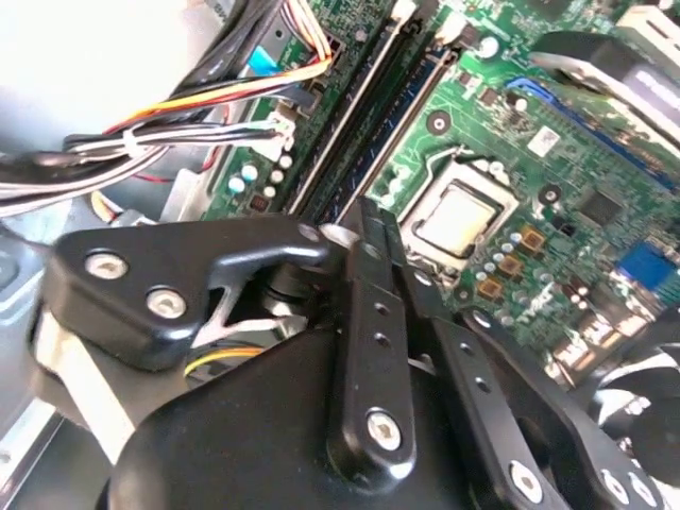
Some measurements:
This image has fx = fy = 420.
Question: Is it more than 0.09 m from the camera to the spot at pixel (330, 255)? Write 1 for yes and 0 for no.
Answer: 1

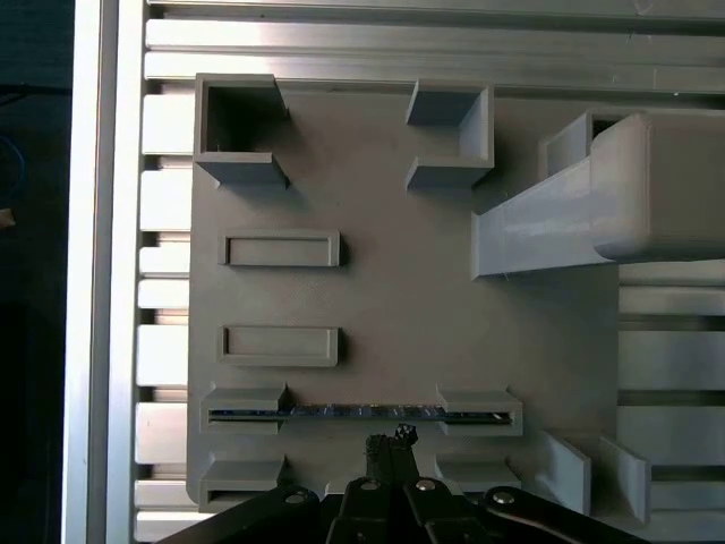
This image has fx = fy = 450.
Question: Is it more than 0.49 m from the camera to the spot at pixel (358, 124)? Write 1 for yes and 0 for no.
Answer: 0

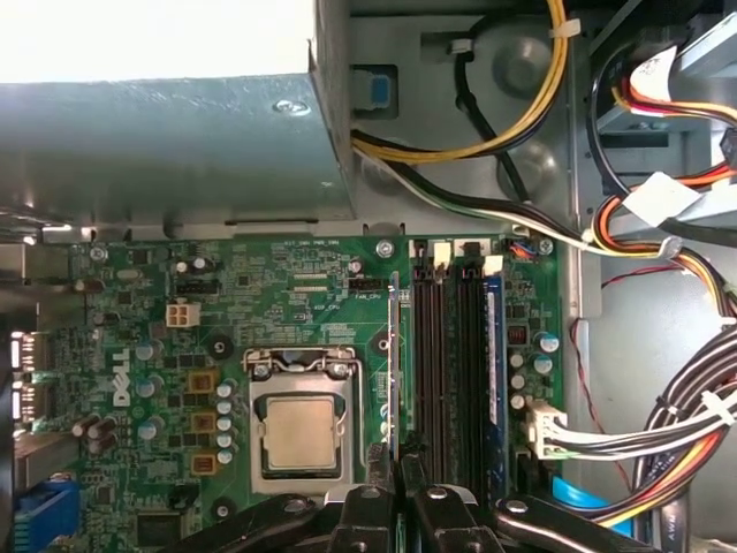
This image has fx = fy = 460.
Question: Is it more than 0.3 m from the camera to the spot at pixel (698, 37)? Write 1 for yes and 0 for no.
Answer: 0

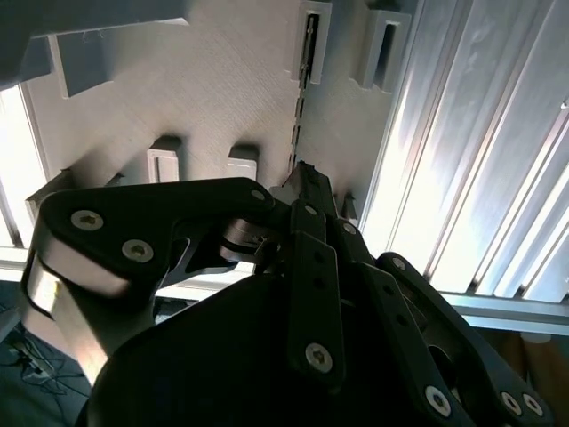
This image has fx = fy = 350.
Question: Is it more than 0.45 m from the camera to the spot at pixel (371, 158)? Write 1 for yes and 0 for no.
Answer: 0

